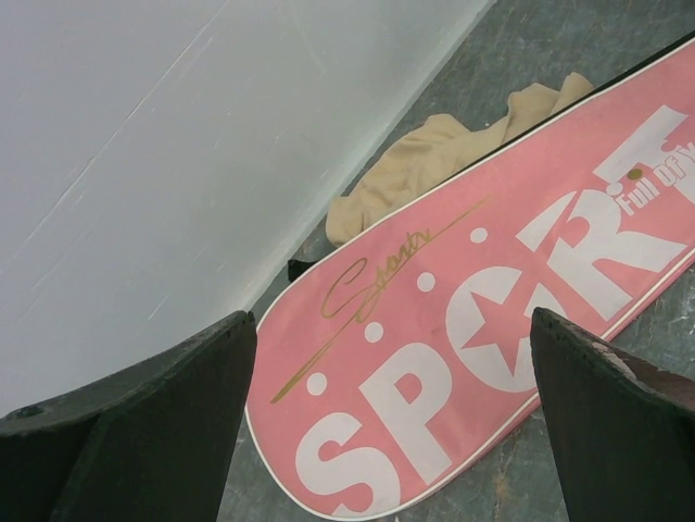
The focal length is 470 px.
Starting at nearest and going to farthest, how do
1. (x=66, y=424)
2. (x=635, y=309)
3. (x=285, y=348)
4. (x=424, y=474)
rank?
1. (x=66, y=424)
2. (x=635, y=309)
3. (x=424, y=474)
4. (x=285, y=348)

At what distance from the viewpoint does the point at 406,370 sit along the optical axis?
402mm

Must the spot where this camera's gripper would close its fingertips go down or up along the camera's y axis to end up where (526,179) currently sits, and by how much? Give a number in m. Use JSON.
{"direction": "up", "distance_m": 0.093}

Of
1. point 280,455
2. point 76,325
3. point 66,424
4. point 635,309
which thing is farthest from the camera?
point 76,325

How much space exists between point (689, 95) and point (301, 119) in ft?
1.311

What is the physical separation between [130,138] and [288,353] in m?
0.260

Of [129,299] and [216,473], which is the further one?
[129,299]

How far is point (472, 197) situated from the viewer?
0.426 meters

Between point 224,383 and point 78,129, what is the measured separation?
1.379ft

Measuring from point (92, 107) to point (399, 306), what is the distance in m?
0.332

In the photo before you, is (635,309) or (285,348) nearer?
(635,309)

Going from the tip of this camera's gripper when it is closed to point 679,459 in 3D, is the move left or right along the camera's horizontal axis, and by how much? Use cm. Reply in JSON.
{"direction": "right", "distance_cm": 3.6}

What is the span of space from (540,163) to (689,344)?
19.2cm

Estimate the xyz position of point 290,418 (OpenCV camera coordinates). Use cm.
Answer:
(-5.2, 14.5, 44.1)

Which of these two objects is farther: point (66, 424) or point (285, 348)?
point (285, 348)

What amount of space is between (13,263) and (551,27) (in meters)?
0.626

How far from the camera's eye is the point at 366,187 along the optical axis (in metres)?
0.555

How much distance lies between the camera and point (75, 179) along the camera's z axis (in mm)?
470

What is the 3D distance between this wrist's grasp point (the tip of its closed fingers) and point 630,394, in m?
0.078

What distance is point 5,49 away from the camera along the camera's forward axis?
404 millimetres

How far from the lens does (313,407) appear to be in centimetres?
43.4

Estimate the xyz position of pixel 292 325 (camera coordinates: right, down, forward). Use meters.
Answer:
(-0.053, 0.064, 0.474)

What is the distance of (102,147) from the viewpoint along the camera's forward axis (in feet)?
1.544

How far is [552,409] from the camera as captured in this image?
122 mm

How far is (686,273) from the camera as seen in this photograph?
0.344 metres

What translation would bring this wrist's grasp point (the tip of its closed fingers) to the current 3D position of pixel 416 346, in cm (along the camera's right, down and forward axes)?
(4.6, 5.5, 25.5)

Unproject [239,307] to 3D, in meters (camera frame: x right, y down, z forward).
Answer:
(-0.139, 0.060, 0.630)
